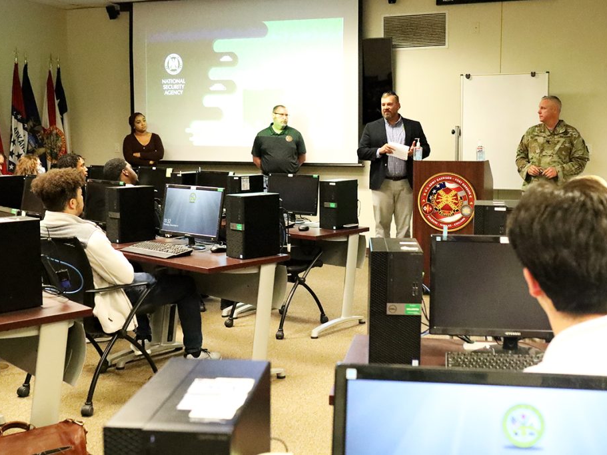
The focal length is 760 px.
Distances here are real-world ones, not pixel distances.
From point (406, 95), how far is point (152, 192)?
13.0 feet

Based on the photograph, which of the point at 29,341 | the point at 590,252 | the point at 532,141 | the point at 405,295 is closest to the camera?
the point at 590,252

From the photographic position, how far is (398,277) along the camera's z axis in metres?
2.36

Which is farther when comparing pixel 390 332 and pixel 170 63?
pixel 170 63

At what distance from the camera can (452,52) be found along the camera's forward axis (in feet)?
26.1

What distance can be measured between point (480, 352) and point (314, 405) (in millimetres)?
1610

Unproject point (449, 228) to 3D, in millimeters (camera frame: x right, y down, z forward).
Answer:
(1158, 11, 6032)

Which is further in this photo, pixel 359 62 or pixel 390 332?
pixel 359 62

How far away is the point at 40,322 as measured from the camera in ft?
9.44

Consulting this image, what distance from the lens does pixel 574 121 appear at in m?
7.65

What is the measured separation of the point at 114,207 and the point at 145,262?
43 cm

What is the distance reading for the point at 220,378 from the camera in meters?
1.26

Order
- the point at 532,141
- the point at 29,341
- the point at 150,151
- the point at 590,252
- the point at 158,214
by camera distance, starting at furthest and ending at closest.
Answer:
1. the point at 150,151
2. the point at 532,141
3. the point at 158,214
4. the point at 29,341
5. the point at 590,252

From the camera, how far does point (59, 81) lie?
9.50m

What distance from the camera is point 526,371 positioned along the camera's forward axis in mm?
1101

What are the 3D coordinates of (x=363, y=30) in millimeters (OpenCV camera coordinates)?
(648, -2125, 8202)

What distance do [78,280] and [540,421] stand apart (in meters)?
3.11

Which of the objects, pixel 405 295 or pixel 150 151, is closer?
pixel 405 295

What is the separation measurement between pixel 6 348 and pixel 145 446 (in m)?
2.42

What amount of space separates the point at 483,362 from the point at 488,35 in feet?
19.9

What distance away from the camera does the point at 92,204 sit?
5.51 metres

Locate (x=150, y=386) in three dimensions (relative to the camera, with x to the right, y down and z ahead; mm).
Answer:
(-246, 255, 1215)

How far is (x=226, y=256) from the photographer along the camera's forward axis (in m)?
4.37
